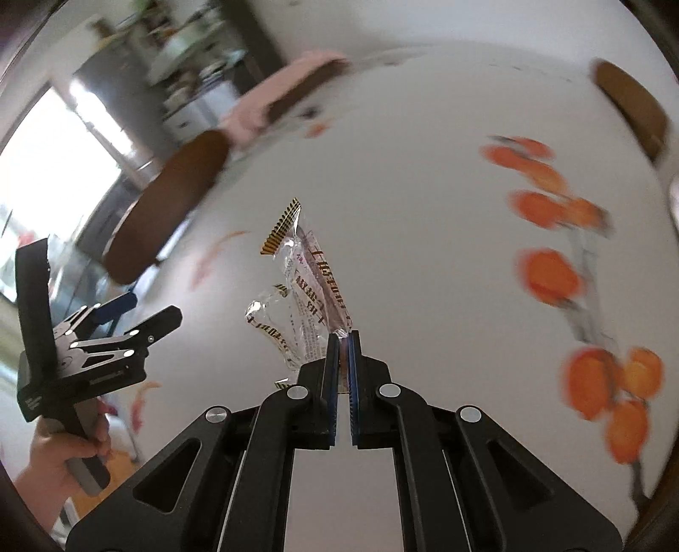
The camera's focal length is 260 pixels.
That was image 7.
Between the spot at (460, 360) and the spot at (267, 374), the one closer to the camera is the spot at (460, 360).
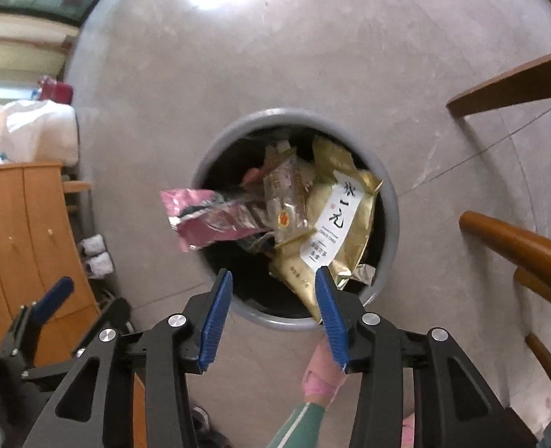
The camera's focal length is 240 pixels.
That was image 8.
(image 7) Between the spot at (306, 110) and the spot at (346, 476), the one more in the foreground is the spot at (346, 476).
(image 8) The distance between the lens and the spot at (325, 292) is 10 centimeters.
